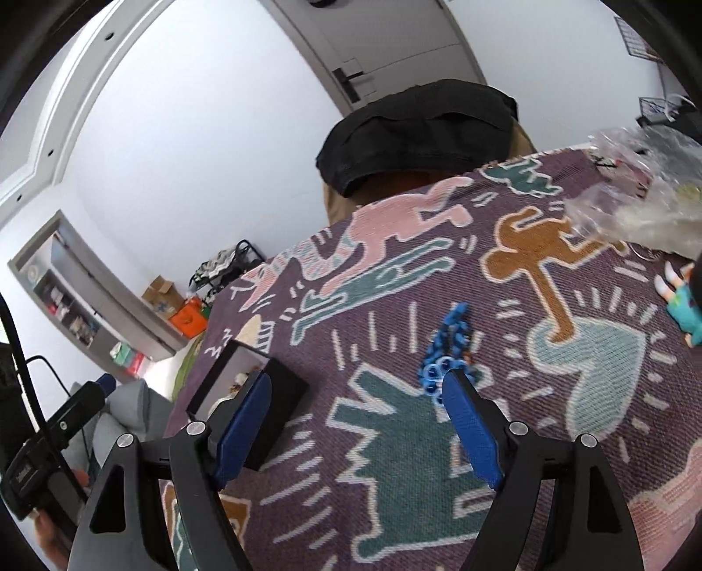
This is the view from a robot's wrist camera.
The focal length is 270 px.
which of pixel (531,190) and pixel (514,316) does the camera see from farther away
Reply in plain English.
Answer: Pixel (531,190) is further away.
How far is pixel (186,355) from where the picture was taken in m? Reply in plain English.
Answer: About 2.29 meters from the camera.
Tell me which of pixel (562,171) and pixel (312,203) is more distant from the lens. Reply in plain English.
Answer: I'd go with pixel (312,203).
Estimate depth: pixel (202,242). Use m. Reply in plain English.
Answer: Maybe 1.85 meters.
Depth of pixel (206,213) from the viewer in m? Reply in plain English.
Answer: The depth is 1.69 meters.
